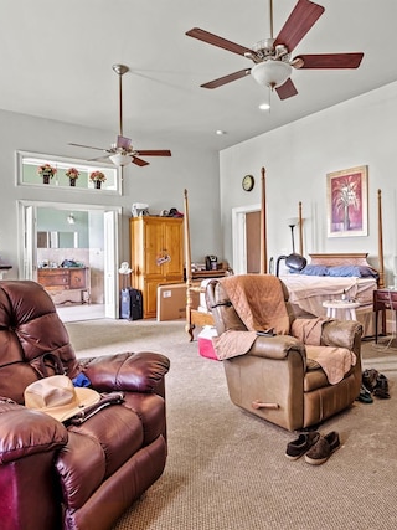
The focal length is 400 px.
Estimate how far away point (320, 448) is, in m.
2.25
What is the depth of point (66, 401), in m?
1.76
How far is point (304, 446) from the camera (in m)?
2.30
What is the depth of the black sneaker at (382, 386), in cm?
323.2
